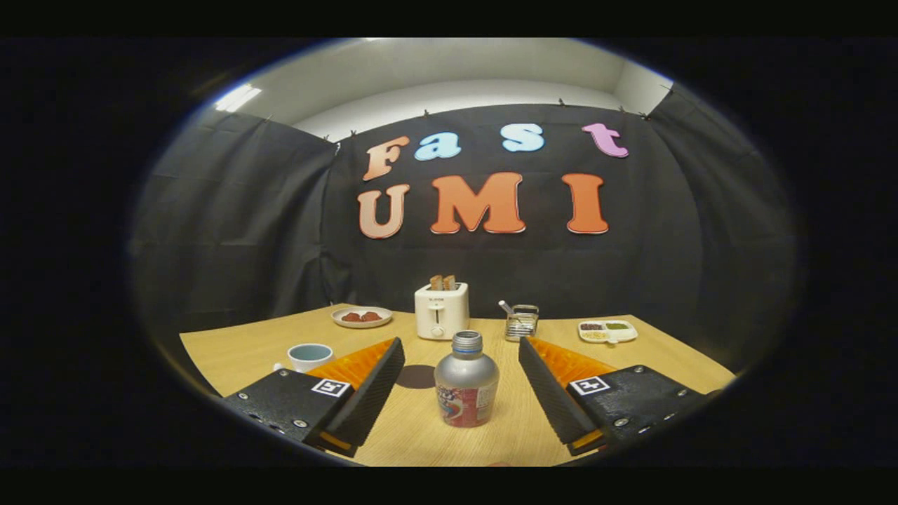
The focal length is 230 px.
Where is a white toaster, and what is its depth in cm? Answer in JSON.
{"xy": [440, 306], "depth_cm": 61.1}
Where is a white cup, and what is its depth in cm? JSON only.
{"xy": [310, 355], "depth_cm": 31.2}
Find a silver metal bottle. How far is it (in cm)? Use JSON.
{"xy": [466, 374], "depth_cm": 22.8}
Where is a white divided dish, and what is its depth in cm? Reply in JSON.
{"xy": [603, 334], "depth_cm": 51.9}
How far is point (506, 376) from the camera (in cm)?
40.1
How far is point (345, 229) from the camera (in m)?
1.13
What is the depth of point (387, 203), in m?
1.04
